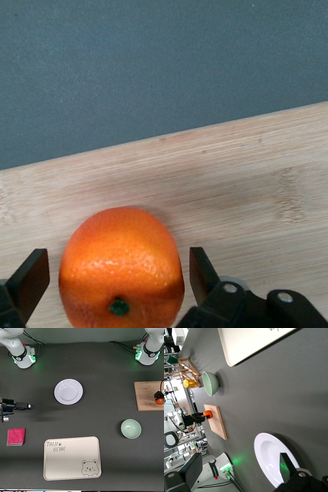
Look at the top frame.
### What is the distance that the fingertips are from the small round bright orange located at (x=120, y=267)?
5 cm

